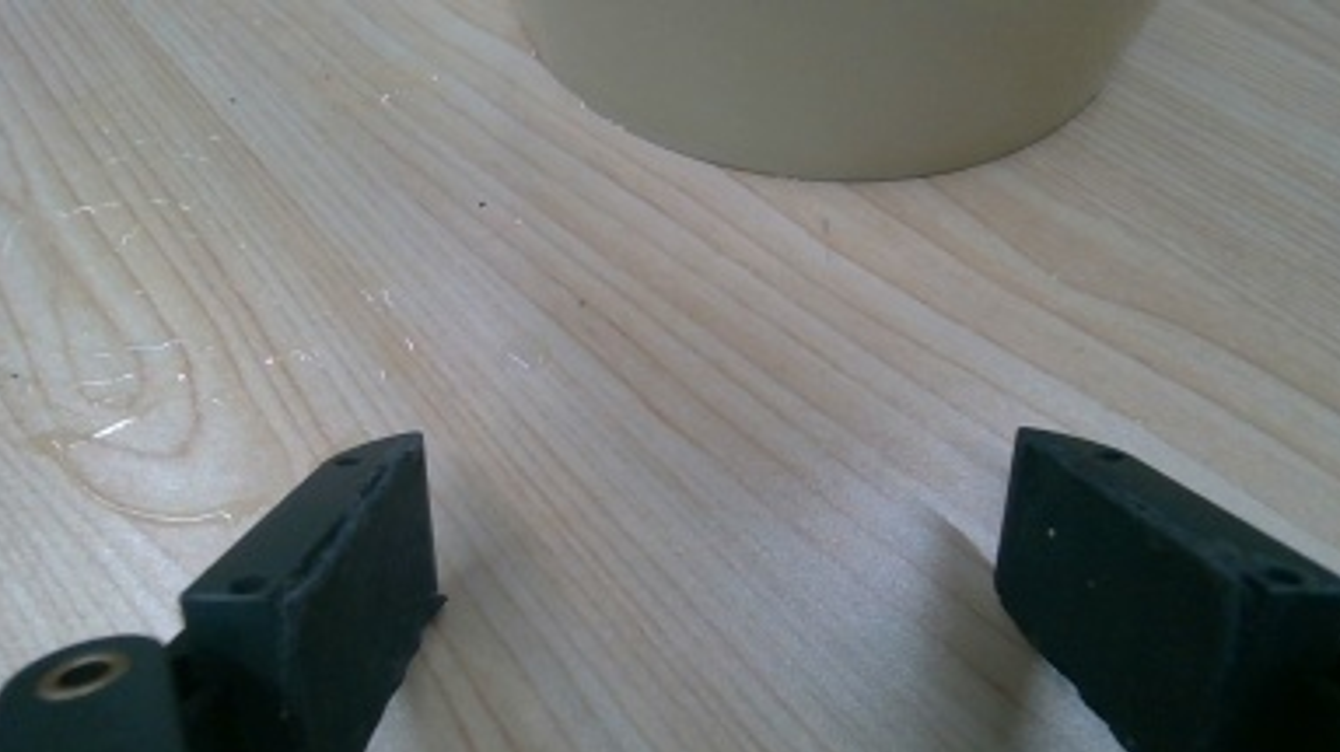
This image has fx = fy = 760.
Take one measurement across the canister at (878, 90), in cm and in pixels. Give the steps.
Real size ≈ 10.1 cm
Opposite edges: (572, 90), (1100, 90)
Size in the image = 1100 - 572 = 528 px
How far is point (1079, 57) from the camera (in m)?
0.128
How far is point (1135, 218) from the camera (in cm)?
13.5
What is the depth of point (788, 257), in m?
0.131
